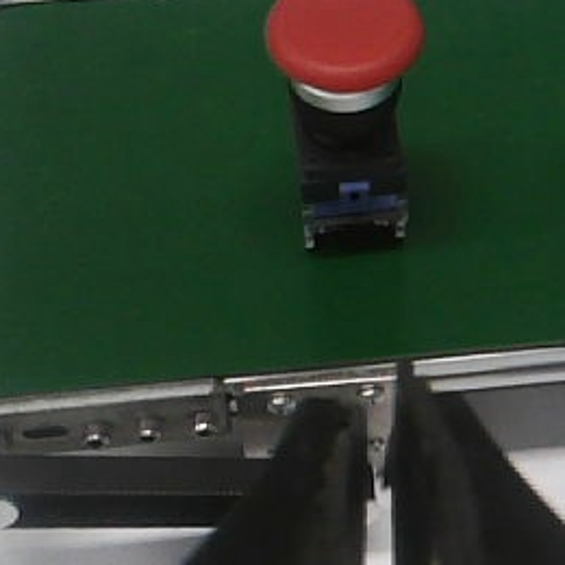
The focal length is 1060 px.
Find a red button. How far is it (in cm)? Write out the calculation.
Position in the image: (346, 31)
Edge pixels: (268, 33), (422, 33)
Apparent span = 422 - 268 = 154 px
Real span: about 3.7 cm
Distance from the camera = focal length * real span / apparent span = 1060 * 3.7 / 154 = 25.5 cm
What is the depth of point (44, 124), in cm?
34.0
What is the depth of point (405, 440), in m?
0.115
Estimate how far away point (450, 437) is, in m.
0.105
